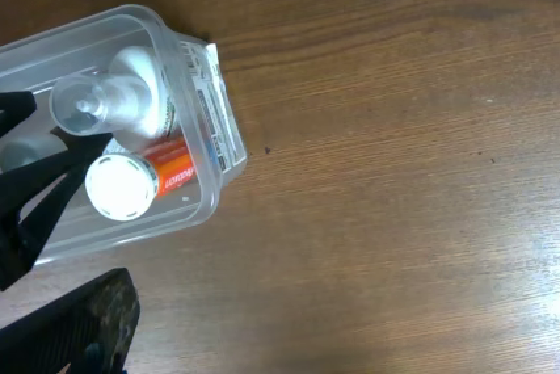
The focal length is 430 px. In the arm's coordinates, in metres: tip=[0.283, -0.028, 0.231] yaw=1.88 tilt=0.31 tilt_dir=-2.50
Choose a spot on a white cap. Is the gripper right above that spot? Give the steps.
White cap: at (121, 181)
Where the gripper would land: (373, 141)
Error right in the image ≈ -0.119 m
Error up in the image ≈ -0.003 m
Image right, in the arm's axes = (cos(yaw), sin(yaw)) = (cos(1.88), sin(1.88)) = (-0.304, 0.953)
Image up, in the arm's axes = (-sin(yaw), cos(yaw)) = (-0.953, -0.304)
Move = error right × image right + error up × image up = -0.119 × (-0.304, 0.953) + (-0.003) × (-0.953, -0.304) = (0.039, -0.112) m
Target = tip + move = (0.283, -0.028) + (0.039, -0.112) = (0.322, -0.140) m
Distance to move = √(0.039² + (-0.112)²) = 0.119 m
Lined up (within 0.02 m)? 0.119 ≥ 0.02, so no
